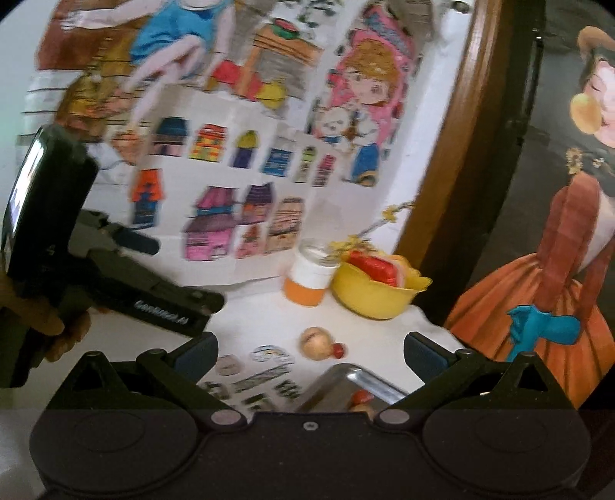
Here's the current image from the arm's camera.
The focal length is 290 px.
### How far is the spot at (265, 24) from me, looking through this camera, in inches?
10.7 inches

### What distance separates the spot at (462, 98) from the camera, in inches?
20.6 inches

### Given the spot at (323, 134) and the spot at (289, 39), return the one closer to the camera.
the spot at (289, 39)

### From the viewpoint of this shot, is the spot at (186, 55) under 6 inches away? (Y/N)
N

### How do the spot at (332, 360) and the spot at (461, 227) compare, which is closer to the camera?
the spot at (332, 360)

